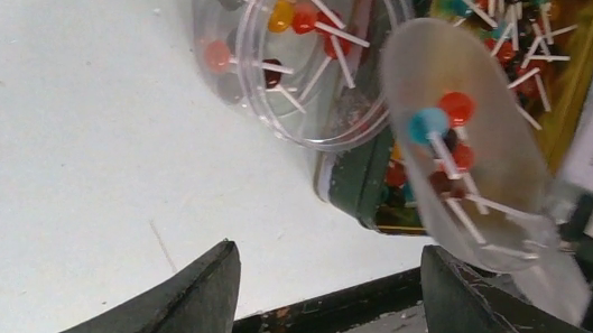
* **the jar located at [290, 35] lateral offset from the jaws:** left: 2.0 cm
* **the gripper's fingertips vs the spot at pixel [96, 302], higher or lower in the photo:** higher
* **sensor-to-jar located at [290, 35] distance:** 25.0 cm
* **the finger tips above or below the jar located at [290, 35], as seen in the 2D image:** below
